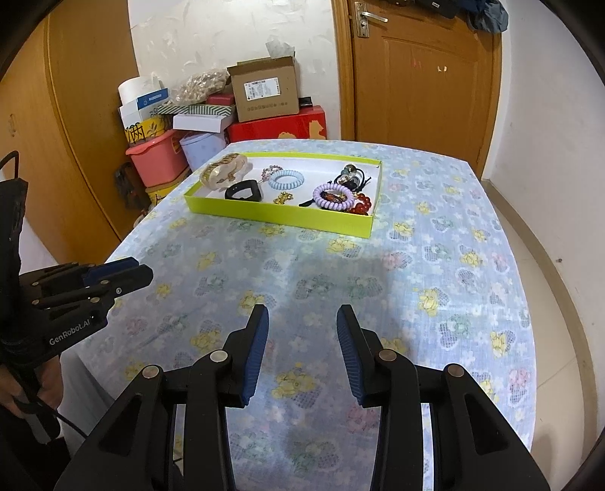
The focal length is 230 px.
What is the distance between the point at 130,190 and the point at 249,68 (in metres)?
0.68

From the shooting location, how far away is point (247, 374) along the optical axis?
73 mm

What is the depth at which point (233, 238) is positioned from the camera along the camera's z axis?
284 millimetres

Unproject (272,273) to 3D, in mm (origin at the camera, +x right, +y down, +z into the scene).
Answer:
(-30, 21, 240)

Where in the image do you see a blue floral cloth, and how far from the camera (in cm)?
(416, 283), 21.1 cm

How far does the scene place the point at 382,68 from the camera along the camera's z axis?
713mm

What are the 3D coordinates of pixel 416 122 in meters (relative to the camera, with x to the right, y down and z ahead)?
(0.553, -0.634, 0.891)

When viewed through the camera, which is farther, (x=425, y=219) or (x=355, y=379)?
(x=425, y=219)

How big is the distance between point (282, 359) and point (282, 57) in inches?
35.28

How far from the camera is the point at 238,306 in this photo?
0.21 metres

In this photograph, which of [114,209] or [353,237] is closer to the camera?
[353,237]

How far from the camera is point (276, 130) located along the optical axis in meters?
0.83

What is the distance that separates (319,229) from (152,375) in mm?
238

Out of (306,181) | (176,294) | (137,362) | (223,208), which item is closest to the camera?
(137,362)

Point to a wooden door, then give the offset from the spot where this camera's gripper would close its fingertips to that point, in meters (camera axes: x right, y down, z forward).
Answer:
(424, 76), offset (0.553, -0.840, 0.581)

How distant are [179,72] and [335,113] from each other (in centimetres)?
77.6

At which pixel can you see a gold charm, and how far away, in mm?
(284, 197), 329 mm

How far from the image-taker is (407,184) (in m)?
0.34

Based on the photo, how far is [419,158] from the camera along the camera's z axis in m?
0.40

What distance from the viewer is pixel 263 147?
19.53 inches

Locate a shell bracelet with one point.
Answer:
(223, 172)

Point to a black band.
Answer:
(244,191)

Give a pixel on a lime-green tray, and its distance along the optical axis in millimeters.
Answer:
[265, 215], 290 millimeters
